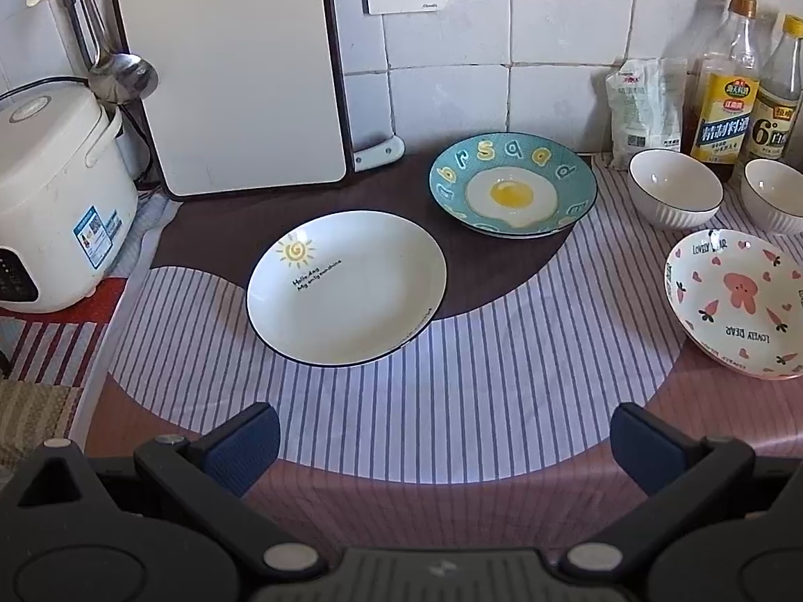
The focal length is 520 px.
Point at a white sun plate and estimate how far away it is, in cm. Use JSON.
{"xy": [346, 287], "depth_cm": 51.8}
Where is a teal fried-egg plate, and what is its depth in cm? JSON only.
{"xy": [512, 193], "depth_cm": 60.4}
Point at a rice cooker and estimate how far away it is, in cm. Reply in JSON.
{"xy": [35, 198], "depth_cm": 41.5}
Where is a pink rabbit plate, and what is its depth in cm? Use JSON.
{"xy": [745, 302], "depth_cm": 47.6}
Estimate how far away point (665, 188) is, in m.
0.571
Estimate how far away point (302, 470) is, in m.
0.397
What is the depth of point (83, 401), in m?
0.440
